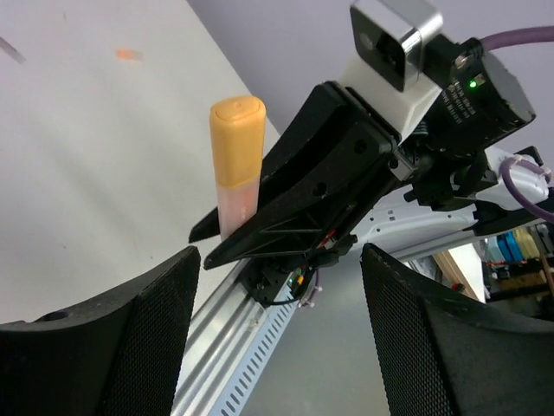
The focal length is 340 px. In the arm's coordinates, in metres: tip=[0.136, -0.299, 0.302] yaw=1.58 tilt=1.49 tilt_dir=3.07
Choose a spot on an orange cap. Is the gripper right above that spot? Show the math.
Orange cap: at (237, 119)
Spot straight below the gripper: (64, 346)
Error right in the image ≈ -0.042 m, ignoring height (the point only appears right of the landing spot because of the viewpoint)
Error up in the image ≈ 0.036 m
Image right, in the arm's axes = (cos(yaw), sin(yaw)) = (cos(1.58), sin(1.58)) = (-0.009, 1.000)
Image up, in the arm's axes = (-sin(yaw), cos(yaw)) = (-1.000, -0.009)
Move = error right × image right + error up × image up = -0.042 × (-0.009, 1.000) + 0.036 × (-1.000, -0.009) = (-0.036, -0.042) m
Target = tip + move = (0.136, -0.299) + (-0.036, -0.042) = (0.100, -0.341) m
Distance to move = √((-0.036)² + (-0.042)²) = 0.055 m
Lined up (within 0.02 m)? 0.055 ≥ 0.02, so no
